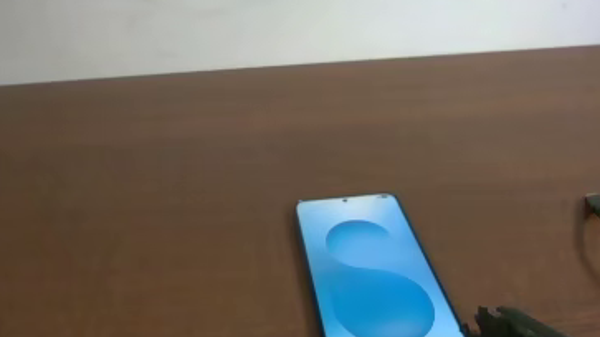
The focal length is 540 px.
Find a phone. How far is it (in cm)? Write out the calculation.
Pixel: (385, 311)
Edge pixels: (317, 313), (440, 287)
Size in the image = √((440 - 317)² + (313 - 287)²) = 126 px
True size ≈ 7.5 cm
Distance = focal length · true size / size in the image = 540 · 7.5 / 126 = 32.1 cm
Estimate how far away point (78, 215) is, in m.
0.405
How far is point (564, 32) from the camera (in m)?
0.620
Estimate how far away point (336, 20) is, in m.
0.605
